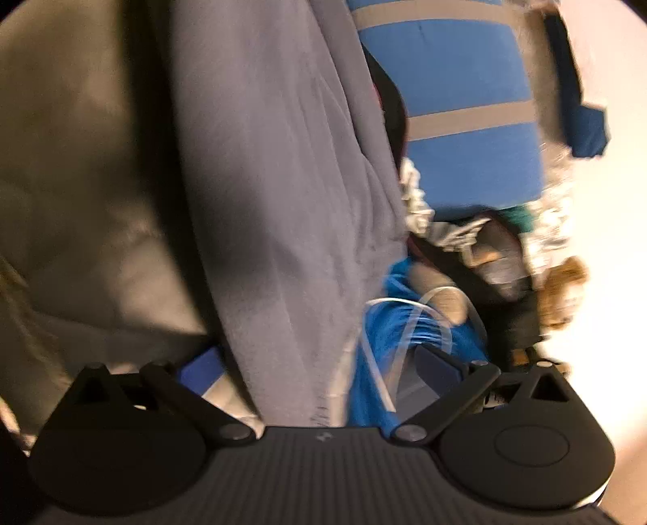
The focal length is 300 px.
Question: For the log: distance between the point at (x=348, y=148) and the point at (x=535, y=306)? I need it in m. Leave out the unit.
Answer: 0.471

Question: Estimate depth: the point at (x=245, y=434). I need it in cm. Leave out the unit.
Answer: 5.5

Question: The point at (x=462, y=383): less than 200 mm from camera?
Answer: Yes

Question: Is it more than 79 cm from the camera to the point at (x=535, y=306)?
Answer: No

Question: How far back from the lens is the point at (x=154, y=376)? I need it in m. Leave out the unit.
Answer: 0.076

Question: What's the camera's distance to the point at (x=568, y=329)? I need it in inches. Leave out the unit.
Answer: 29.3

